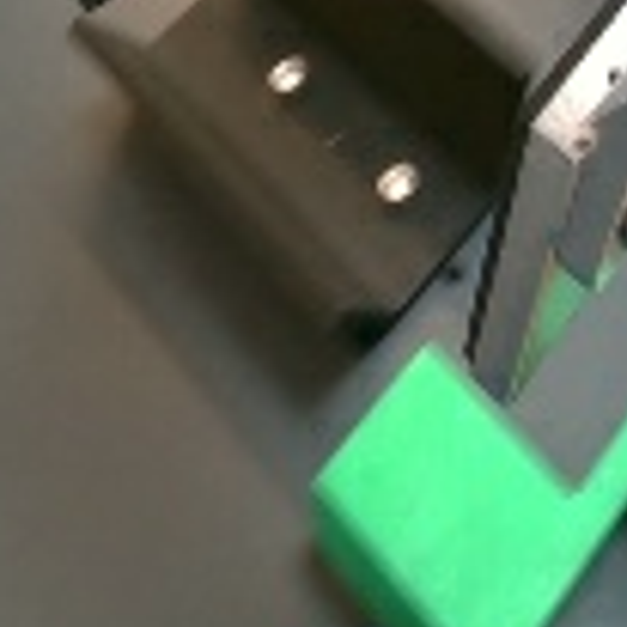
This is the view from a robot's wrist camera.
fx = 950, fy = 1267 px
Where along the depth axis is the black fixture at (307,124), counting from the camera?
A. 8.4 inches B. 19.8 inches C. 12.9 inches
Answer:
C.
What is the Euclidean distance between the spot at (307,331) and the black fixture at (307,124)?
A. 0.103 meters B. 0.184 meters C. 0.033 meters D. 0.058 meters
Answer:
D.
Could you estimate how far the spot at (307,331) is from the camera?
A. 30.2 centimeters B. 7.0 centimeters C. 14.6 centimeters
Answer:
A.
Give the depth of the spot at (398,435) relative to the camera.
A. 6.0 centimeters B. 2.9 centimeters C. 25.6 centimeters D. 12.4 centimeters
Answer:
C.
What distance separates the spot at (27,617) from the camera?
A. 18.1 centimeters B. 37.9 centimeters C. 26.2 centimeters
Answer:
C.
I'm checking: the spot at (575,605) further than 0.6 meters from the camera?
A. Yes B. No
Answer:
B.
